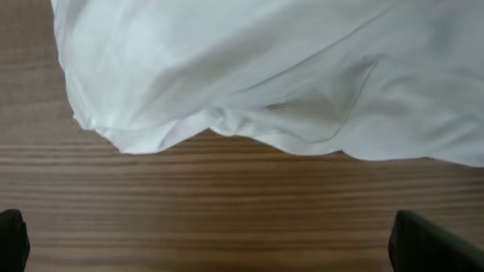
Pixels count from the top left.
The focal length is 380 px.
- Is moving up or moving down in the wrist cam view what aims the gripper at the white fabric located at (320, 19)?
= up
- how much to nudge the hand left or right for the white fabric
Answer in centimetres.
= right 6.1
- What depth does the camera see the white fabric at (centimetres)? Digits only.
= 20.9
